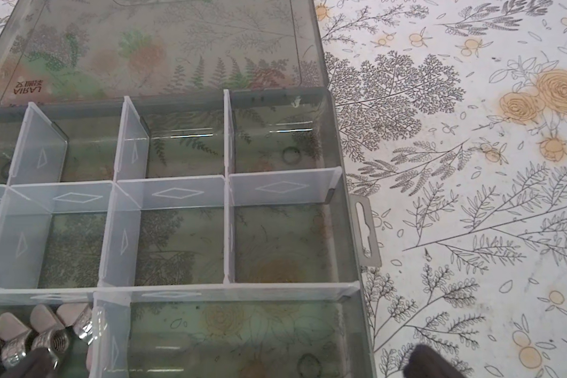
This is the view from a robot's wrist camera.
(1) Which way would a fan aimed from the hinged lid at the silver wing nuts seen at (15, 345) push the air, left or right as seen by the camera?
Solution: left
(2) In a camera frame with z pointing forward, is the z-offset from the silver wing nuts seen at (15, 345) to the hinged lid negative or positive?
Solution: positive
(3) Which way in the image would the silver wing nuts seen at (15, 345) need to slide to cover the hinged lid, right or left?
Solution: right
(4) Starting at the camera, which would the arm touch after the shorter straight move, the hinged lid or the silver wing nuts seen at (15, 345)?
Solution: the silver wing nuts
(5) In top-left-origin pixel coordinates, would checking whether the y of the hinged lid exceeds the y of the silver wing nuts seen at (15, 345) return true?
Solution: no
